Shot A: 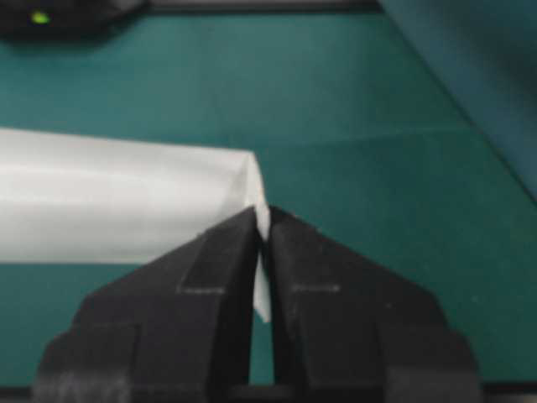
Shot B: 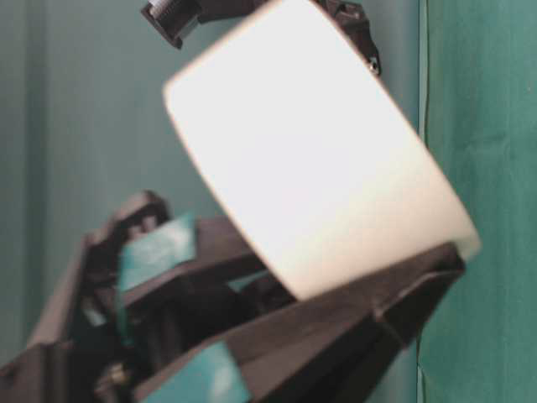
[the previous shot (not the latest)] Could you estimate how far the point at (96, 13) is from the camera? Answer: I'd estimate 50.2 cm.
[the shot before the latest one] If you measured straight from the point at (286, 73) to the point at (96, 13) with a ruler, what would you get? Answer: It comes to 18.4 cm.
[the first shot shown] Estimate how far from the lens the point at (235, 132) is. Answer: About 42.0 cm.
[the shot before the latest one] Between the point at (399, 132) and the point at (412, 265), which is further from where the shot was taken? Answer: Probably the point at (399, 132).
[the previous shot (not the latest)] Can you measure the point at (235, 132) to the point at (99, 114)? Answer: Around 10.6 cm, point to point.
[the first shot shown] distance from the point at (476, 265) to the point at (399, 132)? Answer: About 14.2 cm, straight-line.
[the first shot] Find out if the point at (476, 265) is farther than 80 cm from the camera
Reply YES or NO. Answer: NO
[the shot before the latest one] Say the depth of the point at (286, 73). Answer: Around 49.0 cm.
